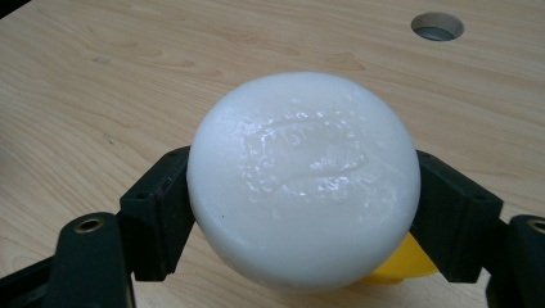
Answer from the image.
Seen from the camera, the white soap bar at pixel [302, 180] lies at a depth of 7.0 cm.
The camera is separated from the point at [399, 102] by 24.1 cm.
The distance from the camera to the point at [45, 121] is 27.9 cm.
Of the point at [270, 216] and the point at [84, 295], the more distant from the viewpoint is the point at [270, 216].
